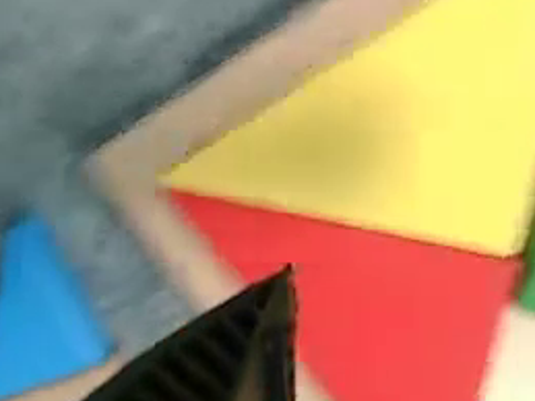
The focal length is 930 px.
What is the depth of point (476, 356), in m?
0.183
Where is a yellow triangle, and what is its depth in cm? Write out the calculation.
Location: (418, 137)
Edge pixels: (377, 37), (519, 251)
Size in pixels = √((519 - 377)² + (251 - 37)²) = 257 px
Physical size ≈ 4.9 cm
Depth = focal length · physical size / size in pixels = 930 · 4.9 / 257 = 17.7 cm
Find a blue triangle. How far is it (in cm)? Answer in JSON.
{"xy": [46, 337], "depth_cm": 19.2}
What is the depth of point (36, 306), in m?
0.189
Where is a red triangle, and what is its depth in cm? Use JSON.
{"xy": [395, 313], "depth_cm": 18.2}
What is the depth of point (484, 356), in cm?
18.3
